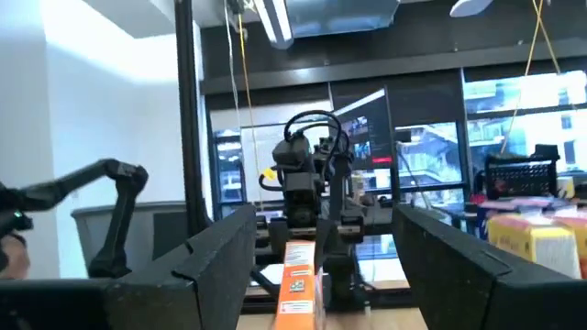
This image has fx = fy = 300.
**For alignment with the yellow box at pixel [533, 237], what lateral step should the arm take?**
Right 0.210 m.

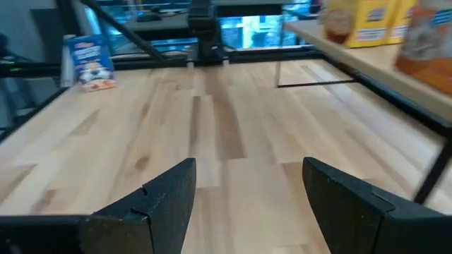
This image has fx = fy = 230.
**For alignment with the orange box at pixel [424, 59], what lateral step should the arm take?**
Right 0.145 m.

